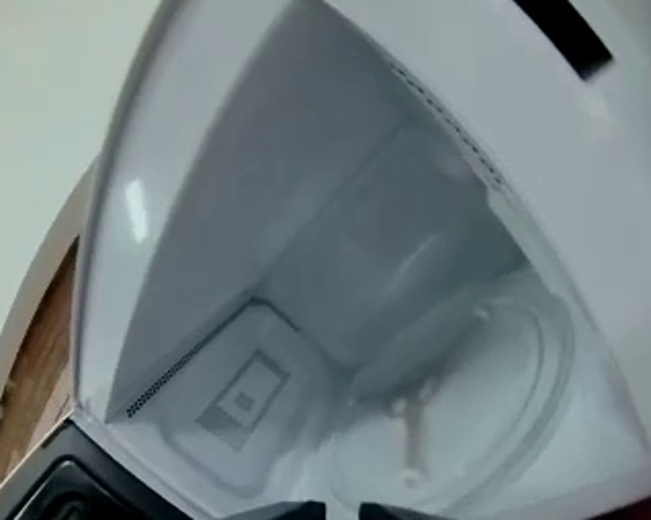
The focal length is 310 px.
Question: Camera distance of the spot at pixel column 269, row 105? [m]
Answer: 0.104

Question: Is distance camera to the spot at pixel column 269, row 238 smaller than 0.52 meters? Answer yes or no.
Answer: yes

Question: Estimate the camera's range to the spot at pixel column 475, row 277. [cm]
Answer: 31.0

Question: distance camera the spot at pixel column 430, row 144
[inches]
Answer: 11.4

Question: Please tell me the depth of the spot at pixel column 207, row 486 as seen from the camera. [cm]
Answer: 21.4

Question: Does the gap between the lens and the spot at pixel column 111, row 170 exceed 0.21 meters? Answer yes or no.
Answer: no

